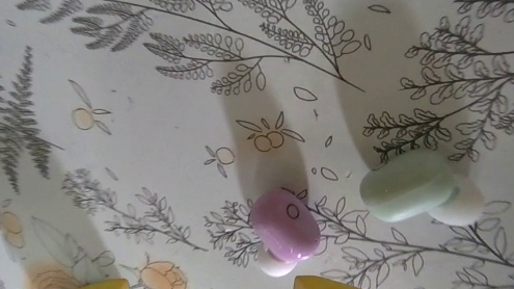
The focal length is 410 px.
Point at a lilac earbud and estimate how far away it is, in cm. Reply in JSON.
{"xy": [285, 225], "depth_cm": 10.9}
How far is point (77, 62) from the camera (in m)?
0.133
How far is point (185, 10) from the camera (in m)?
0.114
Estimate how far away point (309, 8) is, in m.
0.102
